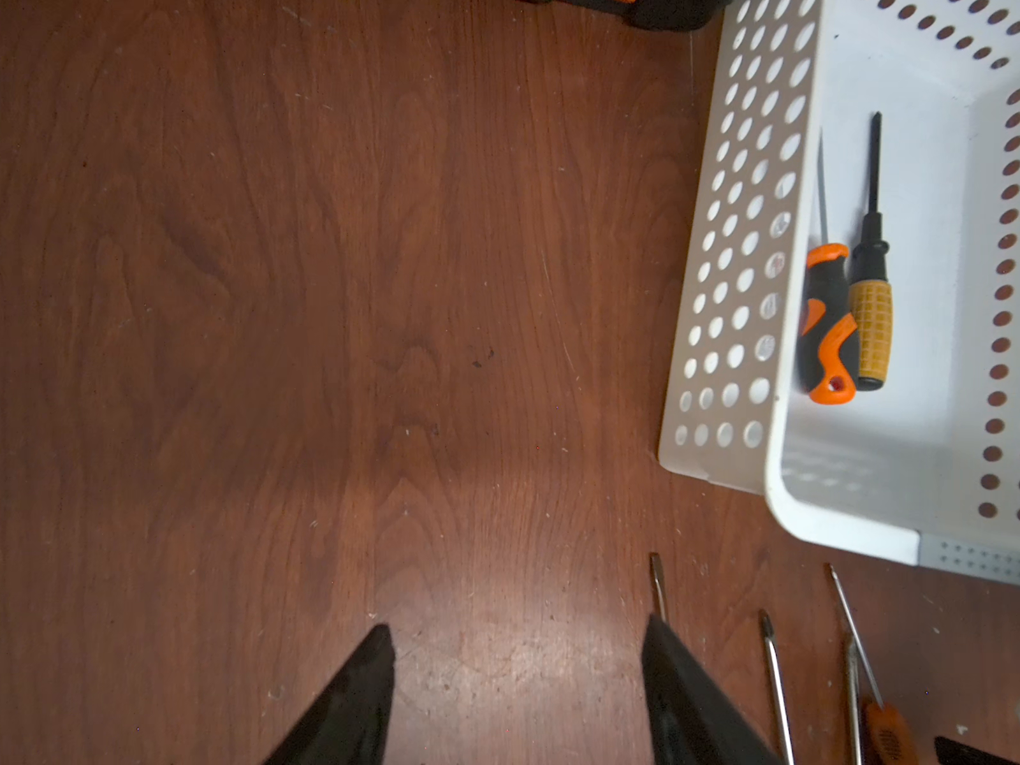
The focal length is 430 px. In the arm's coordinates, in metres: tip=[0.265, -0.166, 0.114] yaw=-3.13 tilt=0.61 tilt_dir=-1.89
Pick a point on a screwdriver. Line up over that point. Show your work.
Screwdriver: at (869, 280)
Going straight down, the gripper lands at: (469, 535)
Offset right in the picture ~ 0.219 m
Offset up in the picture ~ 0.122 m
Picture right, in the arm's axes = (cos(yaw), sin(yaw)) = (cos(-3.13), sin(-3.13)) = (-1.000, -0.012)
Picture up, in the arm's axes = (-sin(yaw), cos(yaw)) = (0.012, -1.000)
Move = offset right * picture right + offset up * picture up = 0.219 * (-1.000, -0.012) + 0.122 * (0.012, -1.000) = (-0.218, -0.125) m
Target = tip + move = (0.265, -0.166) + (-0.218, -0.125) = (0.047, -0.291) m
Distance to move = sqrt((-0.218)**2 + (-0.125)**2) = 0.251 m
Lined up before the move (within 0.02 m)? 0.251 >= 0.02, so no
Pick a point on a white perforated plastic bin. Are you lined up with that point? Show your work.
White perforated plastic bin: at (975, 471)
Going straight down, the gripper lands at: (469, 535)
Offset right in the picture ~ 0.285 m
Offset up in the picture ~ 0.023 m
Picture right, in the arm's axes = (cos(yaw), sin(yaw)) = (cos(-3.13), sin(-3.13)) = (-1.000, -0.012)
Picture up, in the arm's axes = (-sin(yaw), cos(yaw)) = (0.012, -1.000)
Move = offset right * picture right + offset up * picture up = 0.285 * (-1.000, -0.012) + 0.023 * (0.012, -1.000) = (-0.285, -0.026) m
Target = tip + move = (0.265, -0.166) + (-0.285, -0.026) = (-0.020, -0.192) m
Distance to move = sqrt((-0.285)**2 + (-0.026)**2) = 0.286 m
Lined up (within 0.02 m)? 0.286 >= 0.02, so no
